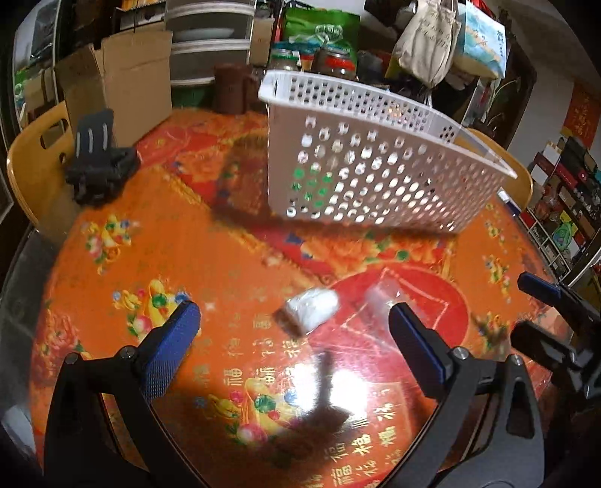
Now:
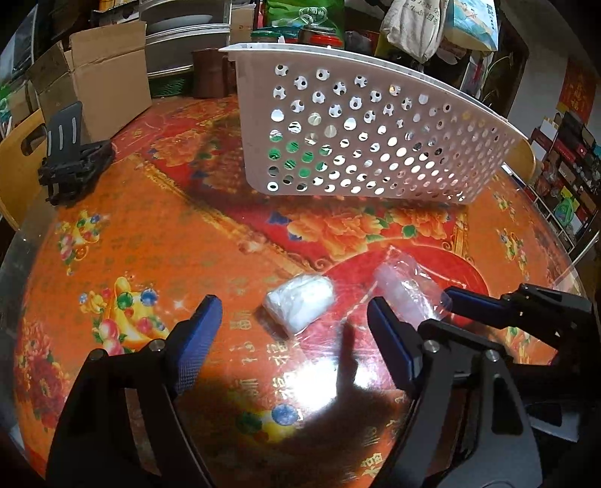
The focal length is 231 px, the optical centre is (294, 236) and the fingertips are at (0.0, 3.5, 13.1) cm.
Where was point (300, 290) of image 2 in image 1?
[313, 299]
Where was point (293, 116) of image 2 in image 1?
[315, 160]
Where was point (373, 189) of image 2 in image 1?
[374, 219]
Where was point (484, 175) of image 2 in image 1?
[473, 209]
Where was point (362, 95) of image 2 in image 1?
[372, 147]
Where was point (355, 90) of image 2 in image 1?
[367, 143]
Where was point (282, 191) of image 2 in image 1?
[299, 216]
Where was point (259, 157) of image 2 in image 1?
[283, 188]
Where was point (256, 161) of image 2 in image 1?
[280, 191]
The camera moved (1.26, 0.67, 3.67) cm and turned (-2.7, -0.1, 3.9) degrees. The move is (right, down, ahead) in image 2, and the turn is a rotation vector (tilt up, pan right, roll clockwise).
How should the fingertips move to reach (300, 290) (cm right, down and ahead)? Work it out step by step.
In image 1: (313, 299)
Lens distortion: too large to triangulate
Estimated depth ~ 11.9 cm
Right of the camera = (x - centre x) * depth / focal length = (300 - 294) * 11.9 / 231 = 0.3 cm
Down from the camera = (y - centre y) * depth / focal length = (290 - 236) * 11.9 / 231 = 2.8 cm
From the fingertips = (right, down, depth) - fingertips = (0.3, 2.8, 11.9) - (0.0, 3.5, 13.1) = (0.3, -0.7, -1.2) cm
Would the fingertips close on that exact spot? yes
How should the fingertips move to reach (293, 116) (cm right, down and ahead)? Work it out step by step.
In image 1: (315, 160)
Lens distortion: too large to triangulate
Estimated depth ~ 12.9 cm
Right of the camera ~ 0.0 cm
Down from the camera ~ -7.4 cm
From the fingertips = (right, down, depth) - fingertips = (0.0, -7.4, 12.9) - (0.0, 3.5, 13.1) = (0.0, -10.9, -0.2) cm
Would the fingertips close on that exact spot? no
